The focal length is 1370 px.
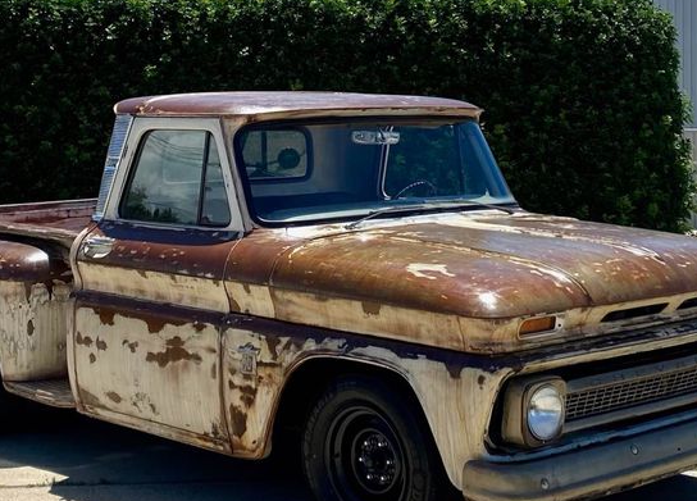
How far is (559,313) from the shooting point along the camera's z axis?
4883 mm

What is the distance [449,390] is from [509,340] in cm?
28

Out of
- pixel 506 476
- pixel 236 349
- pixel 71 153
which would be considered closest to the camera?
pixel 506 476

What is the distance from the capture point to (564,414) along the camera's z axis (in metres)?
4.95

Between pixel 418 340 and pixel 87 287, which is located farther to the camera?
pixel 87 287

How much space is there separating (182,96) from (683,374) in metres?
2.72

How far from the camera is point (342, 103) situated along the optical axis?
20.9 feet

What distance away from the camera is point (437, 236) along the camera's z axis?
18.8 ft

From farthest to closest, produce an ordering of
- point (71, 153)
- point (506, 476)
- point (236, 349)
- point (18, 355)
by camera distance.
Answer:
point (71, 153), point (18, 355), point (236, 349), point (506, 476)

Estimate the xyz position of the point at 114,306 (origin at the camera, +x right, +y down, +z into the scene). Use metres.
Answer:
(-1.07, 0.26, 6.26)

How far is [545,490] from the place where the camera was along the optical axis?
4761mm

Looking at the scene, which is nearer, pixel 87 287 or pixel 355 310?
pixel 355 310

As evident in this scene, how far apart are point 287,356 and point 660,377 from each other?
145cm

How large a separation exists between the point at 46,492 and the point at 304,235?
1.78 metres

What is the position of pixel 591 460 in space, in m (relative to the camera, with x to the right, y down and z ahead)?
(0.87, 0.75, 4.91)

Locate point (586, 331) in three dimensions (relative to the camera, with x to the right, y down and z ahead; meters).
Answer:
(0.87, 0.30, 5.03)

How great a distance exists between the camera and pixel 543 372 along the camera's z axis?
16.1ft

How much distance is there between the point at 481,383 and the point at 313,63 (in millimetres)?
8488

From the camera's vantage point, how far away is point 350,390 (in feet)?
17.1

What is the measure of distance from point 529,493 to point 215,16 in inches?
347

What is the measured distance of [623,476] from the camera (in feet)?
16.4

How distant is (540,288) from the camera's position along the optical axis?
193 inches

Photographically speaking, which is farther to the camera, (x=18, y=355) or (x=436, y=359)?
(x=18, y=355)
